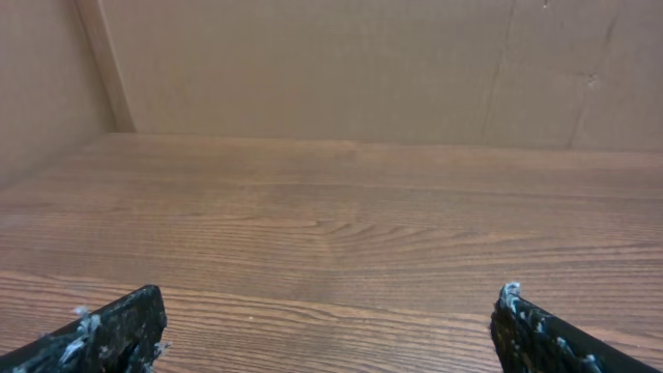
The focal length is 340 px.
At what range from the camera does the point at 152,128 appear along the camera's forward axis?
26.56 inches

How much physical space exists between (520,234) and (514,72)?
293 millimetres

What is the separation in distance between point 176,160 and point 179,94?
14.5cm

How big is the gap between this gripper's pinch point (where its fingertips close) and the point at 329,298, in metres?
0.22

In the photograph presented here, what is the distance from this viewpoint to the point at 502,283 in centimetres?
31.9

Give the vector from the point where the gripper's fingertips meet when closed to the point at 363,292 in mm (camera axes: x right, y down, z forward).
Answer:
(29, 65, 218)

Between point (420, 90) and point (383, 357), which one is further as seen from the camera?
point (420, 90)

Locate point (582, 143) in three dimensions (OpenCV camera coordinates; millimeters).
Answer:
(430, -75, 573)

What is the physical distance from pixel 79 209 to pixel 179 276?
21.9 cm

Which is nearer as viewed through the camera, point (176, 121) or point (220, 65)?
point (220, 65)

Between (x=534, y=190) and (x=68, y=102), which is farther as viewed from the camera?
(x=68, y=102)

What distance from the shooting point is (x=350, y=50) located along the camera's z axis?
1.809 ft

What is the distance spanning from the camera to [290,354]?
260 mm

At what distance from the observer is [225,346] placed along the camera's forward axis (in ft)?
0.88

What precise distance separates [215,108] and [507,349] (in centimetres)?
63.7

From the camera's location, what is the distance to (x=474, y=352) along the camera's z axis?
25.8 cm

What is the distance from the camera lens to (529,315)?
79 mm

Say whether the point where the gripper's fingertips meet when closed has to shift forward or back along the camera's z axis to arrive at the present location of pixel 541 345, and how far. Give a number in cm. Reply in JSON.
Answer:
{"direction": "back", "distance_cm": 2.1}

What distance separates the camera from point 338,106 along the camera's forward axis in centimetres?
59.9

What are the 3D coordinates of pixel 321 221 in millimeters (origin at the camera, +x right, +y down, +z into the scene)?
(-13, 41, 409)

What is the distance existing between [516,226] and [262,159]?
385mm

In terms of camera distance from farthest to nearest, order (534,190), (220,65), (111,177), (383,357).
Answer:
(220,65) → (111,177) → (534,190) → (383,357)

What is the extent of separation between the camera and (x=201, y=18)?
0.56 meters

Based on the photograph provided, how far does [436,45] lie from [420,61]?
3.4cm

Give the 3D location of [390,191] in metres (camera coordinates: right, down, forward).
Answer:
(0.079, 0.006, 0.467)

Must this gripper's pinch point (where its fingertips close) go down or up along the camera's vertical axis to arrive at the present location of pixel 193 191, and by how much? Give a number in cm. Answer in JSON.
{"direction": "up", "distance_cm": 2.8}

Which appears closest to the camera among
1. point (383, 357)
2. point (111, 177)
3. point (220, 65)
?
point (383, 357)
